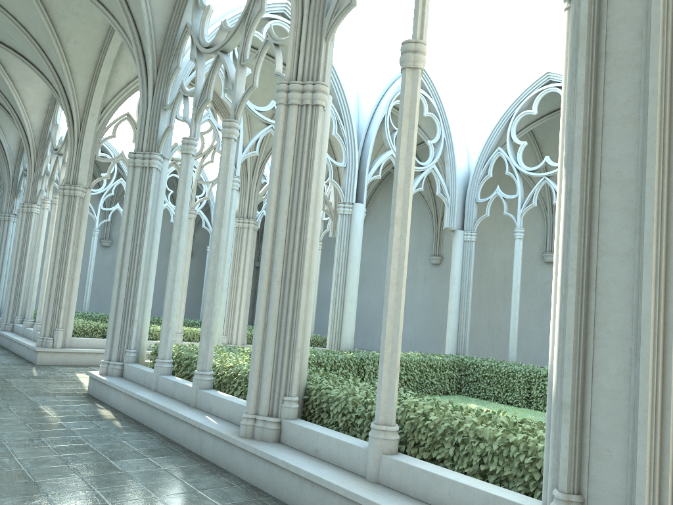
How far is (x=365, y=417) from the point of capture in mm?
5702

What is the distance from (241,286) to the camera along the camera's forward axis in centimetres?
1604

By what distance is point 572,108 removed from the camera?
3.53 metres

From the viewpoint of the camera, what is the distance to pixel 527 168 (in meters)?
14.0

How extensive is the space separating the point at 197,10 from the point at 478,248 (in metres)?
13.3

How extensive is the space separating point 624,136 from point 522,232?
35.9 ft

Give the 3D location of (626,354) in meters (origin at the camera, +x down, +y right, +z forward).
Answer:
(0.54, 1.54, 3.10)

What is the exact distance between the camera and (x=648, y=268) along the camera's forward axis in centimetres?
299

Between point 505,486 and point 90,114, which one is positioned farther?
point 90,114

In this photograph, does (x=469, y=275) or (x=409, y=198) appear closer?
(x=409, y=198)

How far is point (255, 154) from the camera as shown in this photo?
11274mm

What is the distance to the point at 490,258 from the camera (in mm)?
19516

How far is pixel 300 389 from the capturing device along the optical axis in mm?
6115

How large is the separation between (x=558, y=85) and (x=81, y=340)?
1256 cm

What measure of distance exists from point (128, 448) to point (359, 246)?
7063 mm

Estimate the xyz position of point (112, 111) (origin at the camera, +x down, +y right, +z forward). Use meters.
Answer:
(-3.42, -5.45, 14.16)

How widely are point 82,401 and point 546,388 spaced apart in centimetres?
851

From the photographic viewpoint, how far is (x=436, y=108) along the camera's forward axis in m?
14.5

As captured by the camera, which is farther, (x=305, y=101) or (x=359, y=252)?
(x=359, y=252)

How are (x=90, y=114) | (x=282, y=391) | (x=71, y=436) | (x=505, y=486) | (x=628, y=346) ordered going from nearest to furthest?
1. (x=628, y=346)
2. (x=505, y=486)
3. (x=282, y=391)
4. (x=71, y=436)
5. (x=90, y=114)

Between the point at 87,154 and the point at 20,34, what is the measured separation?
3.09 metres

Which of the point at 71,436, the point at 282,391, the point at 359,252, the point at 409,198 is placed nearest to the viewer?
the point at 409,198

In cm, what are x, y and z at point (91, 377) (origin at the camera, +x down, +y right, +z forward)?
(202, -398, 947)
